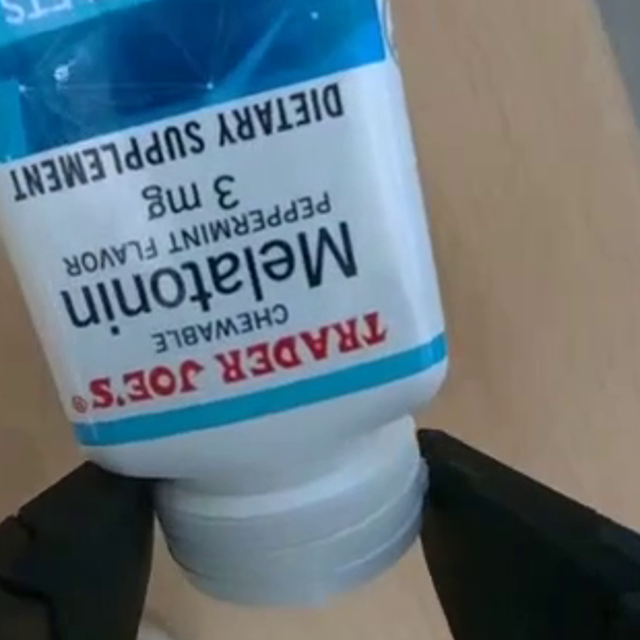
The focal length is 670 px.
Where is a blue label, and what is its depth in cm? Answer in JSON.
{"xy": [207, 36], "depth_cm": 6.5}
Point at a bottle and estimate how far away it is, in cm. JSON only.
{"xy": [176, 89], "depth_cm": 6.6}
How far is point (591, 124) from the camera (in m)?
0.11
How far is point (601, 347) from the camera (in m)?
0.12
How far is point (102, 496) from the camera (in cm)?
7.9
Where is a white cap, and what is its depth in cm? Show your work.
Pixel: (285, 546)
Edge pixels: (178, 562), (423, 494)
Apparent span = sqrt((423 - 178)**2 + (562 - 494)**2) = 254 px
Real span ~ 3.5 cm
Distance from the camera = focal length * real span / apparent span = 670 * 3.5 / 254 = 9.2 cm
